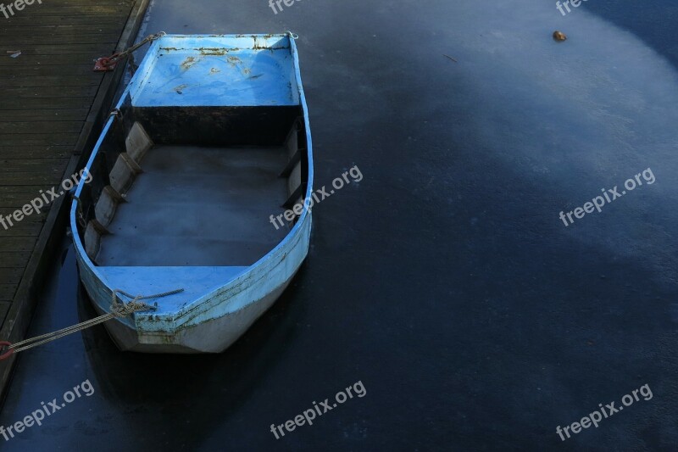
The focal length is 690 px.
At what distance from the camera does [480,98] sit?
902cm

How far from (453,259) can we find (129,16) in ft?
19.9

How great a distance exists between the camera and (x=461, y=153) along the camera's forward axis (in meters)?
8.18

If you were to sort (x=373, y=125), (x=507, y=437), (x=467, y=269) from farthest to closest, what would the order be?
(x=373, y=125) > (x=467, y=269) > (x=507, y=437)

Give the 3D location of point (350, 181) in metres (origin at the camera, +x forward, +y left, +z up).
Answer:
(7.82, -0.13, 0.51)

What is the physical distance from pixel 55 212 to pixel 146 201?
857 millimetres

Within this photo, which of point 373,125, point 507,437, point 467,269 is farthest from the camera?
point 373,125

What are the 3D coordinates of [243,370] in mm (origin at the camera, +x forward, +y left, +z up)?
(5895, 817, -1234)

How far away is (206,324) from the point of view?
17.7ft

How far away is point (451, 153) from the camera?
820cm

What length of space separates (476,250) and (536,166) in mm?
1631

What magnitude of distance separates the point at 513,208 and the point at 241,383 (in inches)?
140

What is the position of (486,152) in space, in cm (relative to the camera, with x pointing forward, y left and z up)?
(821, -175, 88)

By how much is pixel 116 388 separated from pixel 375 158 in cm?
395

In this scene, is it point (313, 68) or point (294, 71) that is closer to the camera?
point (294, 71)

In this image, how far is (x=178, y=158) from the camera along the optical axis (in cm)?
748

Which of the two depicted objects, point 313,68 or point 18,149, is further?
point 313,68

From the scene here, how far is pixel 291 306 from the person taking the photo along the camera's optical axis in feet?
21.1

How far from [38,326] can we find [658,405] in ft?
17.8

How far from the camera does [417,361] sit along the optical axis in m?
6.00

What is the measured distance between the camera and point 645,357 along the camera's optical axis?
20.0ft

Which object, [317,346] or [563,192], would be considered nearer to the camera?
[317,346]

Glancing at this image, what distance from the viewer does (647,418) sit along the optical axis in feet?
18.6
